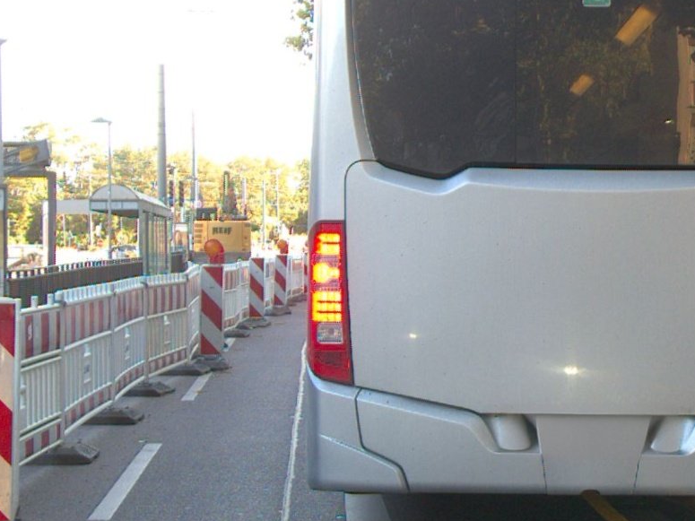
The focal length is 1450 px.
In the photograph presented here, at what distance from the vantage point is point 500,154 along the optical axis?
20.5 ft

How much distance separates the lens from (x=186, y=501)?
8554 millimetres

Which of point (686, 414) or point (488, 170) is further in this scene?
point (488, 170)

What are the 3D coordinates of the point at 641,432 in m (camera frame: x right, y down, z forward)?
(1.27, 0.71, 6.18)

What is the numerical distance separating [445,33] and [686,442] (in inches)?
78.7

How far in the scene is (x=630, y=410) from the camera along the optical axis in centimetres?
620

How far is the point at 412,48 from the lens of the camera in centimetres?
625

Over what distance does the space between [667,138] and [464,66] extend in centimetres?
93

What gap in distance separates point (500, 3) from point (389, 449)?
6.24 ft

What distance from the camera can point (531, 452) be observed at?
625 cm

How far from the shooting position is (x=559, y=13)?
20.4ft

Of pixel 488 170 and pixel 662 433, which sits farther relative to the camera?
pixel 488 170

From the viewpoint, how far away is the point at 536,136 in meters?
6.23

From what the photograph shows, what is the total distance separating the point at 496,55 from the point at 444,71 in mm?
246

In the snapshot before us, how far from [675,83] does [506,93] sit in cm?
73

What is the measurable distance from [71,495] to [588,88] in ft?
13.8

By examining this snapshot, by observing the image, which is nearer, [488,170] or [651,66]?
[651,66]

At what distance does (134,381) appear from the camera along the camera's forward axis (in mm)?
13744

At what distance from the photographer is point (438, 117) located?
20.5 feet

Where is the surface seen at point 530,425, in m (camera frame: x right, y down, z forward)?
(0.80, 0.68, 6.26)

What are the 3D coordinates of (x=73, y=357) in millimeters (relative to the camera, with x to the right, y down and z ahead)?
(-1935, 656, 10484)
